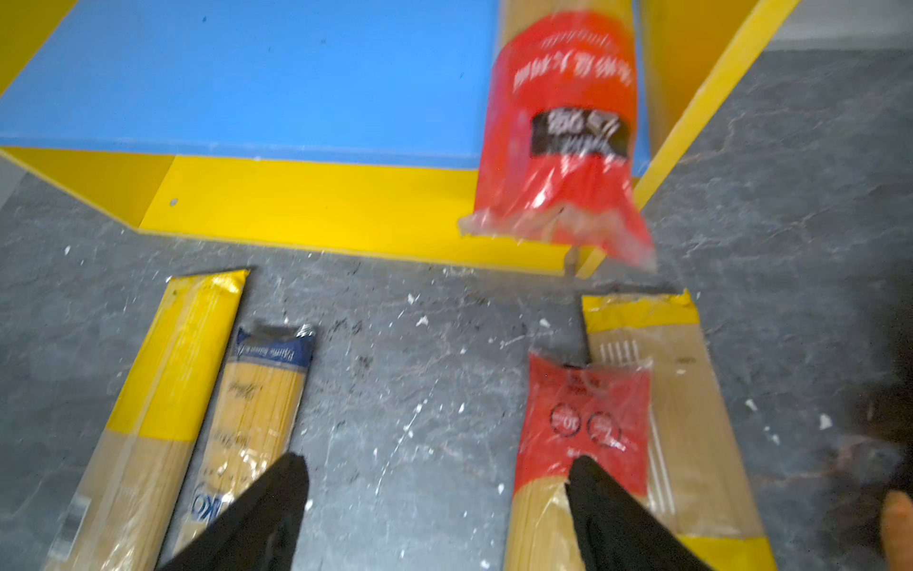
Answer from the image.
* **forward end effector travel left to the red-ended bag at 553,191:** 6.6 cm
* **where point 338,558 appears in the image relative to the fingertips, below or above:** Below
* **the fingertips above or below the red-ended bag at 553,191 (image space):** Below
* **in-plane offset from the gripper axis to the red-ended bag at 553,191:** Right by 4.8 cm, up by 6.2 cm
